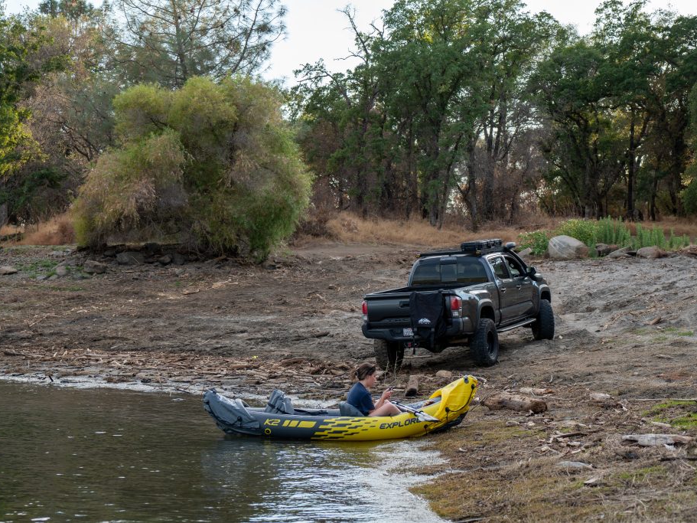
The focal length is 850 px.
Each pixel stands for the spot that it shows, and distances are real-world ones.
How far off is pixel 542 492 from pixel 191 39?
38356 mm

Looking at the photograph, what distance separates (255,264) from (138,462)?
2115 cm

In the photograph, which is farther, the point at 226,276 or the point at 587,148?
the point at 587,148

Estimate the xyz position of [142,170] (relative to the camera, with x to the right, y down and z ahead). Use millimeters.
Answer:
(-6742, -2983, 27647)

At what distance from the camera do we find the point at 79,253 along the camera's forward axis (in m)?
28.8

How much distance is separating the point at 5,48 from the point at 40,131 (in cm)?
511

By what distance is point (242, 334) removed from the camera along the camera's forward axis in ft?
60.2

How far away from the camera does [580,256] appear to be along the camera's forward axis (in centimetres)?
2941

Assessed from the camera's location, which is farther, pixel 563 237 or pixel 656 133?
pixel 656 133

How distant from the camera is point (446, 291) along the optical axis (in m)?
13.1

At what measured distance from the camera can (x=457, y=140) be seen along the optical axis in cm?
4826

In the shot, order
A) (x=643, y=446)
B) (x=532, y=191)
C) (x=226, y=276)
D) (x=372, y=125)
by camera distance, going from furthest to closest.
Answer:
(x=532, y=191) → (x=372, y=125) → (x=226, y=276) → (x=643, y=446)

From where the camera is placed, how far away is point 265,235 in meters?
30.1

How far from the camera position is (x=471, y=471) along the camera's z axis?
8.13 m

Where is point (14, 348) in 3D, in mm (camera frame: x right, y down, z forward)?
(-7024, 1816, 17688)

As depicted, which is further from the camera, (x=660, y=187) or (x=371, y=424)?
(x=660, y=187)

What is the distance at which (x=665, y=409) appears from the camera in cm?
905

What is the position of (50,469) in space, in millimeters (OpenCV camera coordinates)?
(-3085, 2152, 8710)

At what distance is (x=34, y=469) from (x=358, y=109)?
44.0 metres

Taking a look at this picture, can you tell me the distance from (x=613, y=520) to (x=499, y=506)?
110 cm

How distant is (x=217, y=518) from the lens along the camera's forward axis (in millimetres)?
7034

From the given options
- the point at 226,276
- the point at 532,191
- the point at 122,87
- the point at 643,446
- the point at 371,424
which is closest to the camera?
the point at 643,446

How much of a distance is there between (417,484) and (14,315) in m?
15.7
